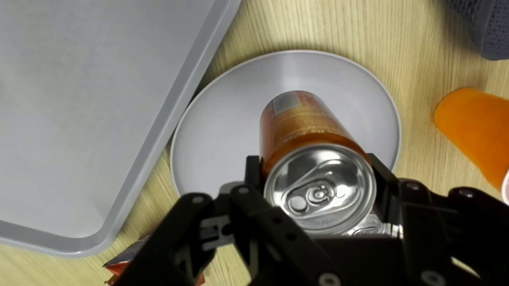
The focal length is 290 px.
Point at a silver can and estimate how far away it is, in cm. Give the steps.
Location: (320, 185)
Endpoints: (285, 155), (364, 218)
Apparent size = sqrt((364 - 285)**2 + (218 - 155)**2) = 101 px
Actual size ~ 5.1 cm
Distance = focal length * actual size / apparent size = 290 * 5.1 / 101 = 14.6 cm
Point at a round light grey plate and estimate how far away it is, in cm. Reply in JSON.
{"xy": [216, 138], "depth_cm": 32.0}
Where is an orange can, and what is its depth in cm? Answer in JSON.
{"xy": [299, 124], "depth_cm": 15.6}
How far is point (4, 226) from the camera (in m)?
0.34
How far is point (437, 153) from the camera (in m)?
0.38
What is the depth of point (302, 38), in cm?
28.0
